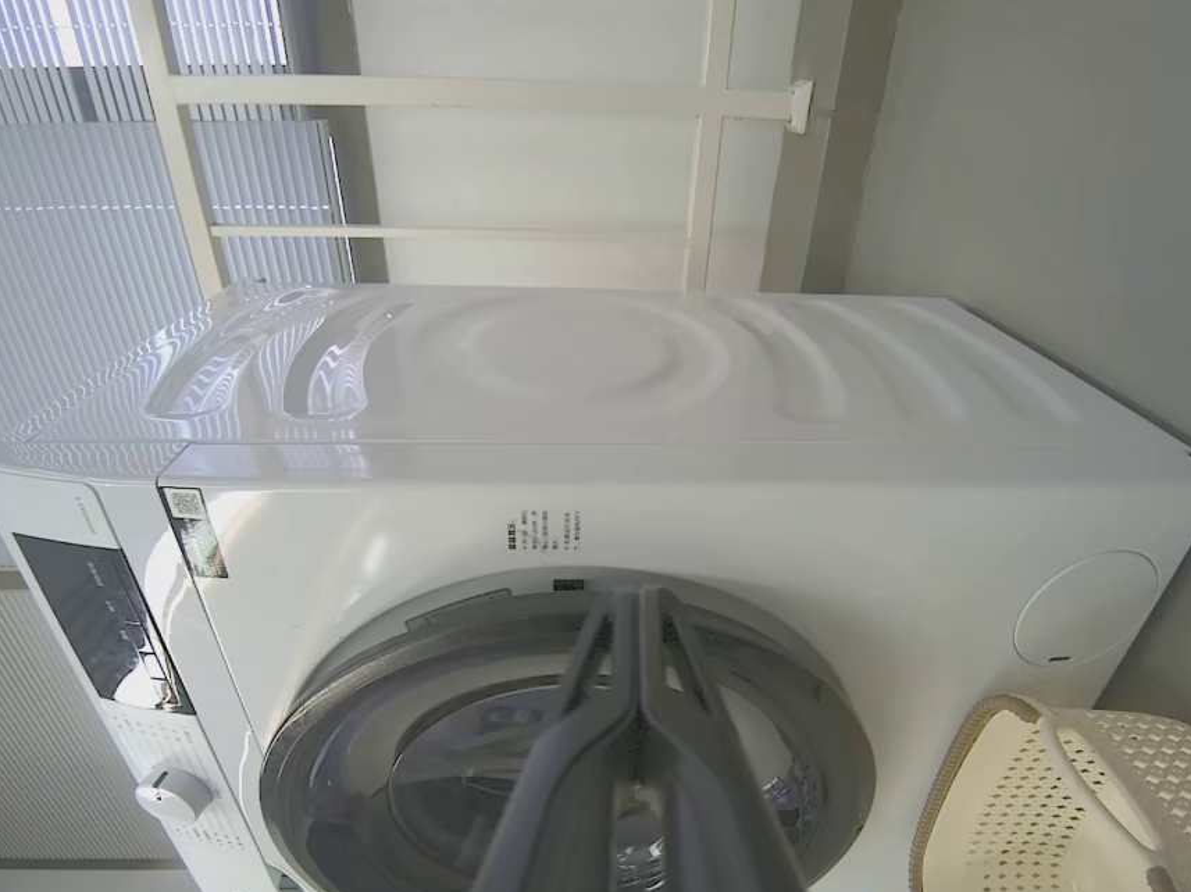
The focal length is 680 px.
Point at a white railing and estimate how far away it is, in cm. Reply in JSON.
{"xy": [706, 100], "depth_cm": 101.5}
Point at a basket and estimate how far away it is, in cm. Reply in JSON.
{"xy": [1083, 885], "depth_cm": 57.7}
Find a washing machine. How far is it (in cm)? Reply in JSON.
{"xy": [323, 510], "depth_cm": 39.4}
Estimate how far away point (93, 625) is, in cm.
44.3
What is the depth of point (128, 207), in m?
0.993
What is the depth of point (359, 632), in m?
0.442
